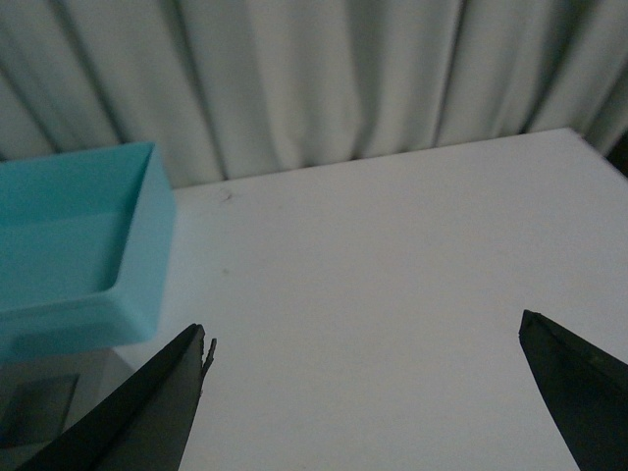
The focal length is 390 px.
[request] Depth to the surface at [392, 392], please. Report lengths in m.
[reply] 0.354
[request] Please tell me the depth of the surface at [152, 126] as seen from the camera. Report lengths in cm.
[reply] 52.3
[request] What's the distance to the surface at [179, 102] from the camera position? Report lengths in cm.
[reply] 51.2
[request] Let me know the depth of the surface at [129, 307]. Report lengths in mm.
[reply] 373
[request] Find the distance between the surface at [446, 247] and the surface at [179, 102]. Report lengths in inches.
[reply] 15.3
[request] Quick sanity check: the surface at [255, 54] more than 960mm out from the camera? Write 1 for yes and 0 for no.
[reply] 0
